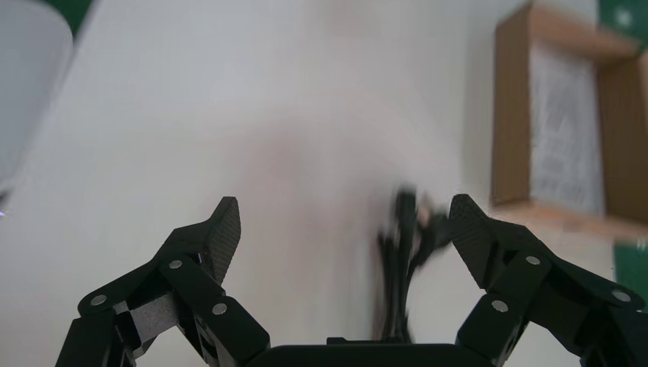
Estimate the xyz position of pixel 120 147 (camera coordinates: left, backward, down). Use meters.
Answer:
(0.141, -0.227, -0.027)

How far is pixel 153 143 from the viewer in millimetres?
236

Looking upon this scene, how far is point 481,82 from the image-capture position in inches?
14.59

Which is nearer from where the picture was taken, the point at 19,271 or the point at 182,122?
the point at 19,271

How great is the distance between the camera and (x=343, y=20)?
0.316 m

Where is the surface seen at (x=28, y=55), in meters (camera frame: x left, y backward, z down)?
(0.196, -0.218, -0.087)

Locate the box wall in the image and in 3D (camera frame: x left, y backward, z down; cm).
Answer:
(507, 114), at (-19.3, -35.2, -7.7)

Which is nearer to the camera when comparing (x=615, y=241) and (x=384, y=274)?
(x=384, y=274)

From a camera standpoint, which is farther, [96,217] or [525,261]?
[96,217]

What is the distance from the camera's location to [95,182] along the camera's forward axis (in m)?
0.218

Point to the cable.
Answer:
(400, 260)

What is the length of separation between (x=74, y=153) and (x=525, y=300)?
259 millimetres

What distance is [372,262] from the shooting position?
0.281 m

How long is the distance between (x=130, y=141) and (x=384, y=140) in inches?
8.12

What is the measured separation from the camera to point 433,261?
30.2cm

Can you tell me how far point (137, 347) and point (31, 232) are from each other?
16.8 cm

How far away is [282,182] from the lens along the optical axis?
0.871 feet

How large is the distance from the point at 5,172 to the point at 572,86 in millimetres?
572

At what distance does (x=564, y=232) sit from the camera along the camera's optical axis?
37.2cm
